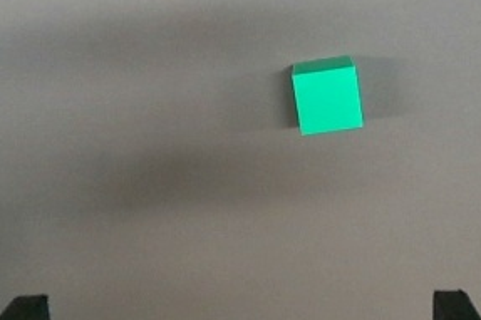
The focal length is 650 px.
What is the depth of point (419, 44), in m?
0.38
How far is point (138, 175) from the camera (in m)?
0.41
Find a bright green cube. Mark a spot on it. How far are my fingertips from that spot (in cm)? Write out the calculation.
Where the fingertips would meet: at (242, 304), depth ≈ 16.4 cm
Bright green cube: at (324, 82), depth ≈ 36.2 cm
Ahead = object depth − fingertip depth = 36.2 − 16.4 = 19.8 cm
Right of the fingertips ≈ 3.2 cm
Down from the fingertips ≈ -5.1 cm
Straight-line distance = √(ahead² + right² + down²) = √(19.8² + 3.2² + (-5.1)²) = 20.7 cm
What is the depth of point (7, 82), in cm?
39.6
